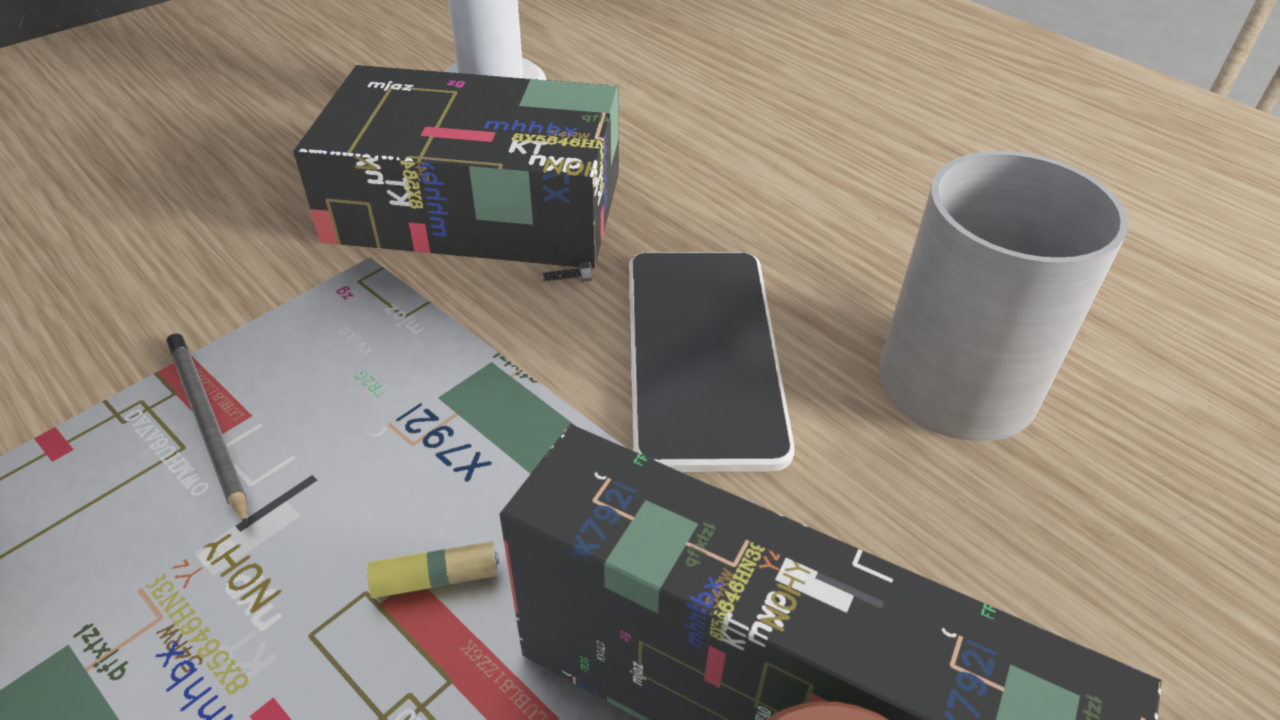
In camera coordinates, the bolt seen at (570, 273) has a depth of fifty centimetres.
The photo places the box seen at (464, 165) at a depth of forty-seven centimetres.
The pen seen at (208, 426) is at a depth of forty-one centimetres.
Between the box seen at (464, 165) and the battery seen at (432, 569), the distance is twenty-two centimetres.
